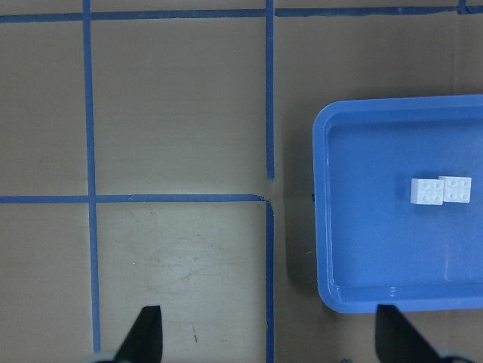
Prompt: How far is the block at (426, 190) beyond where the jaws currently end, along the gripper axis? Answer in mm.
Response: 286 mm or so.

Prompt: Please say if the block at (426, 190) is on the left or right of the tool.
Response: Right for the block at (426, 190).

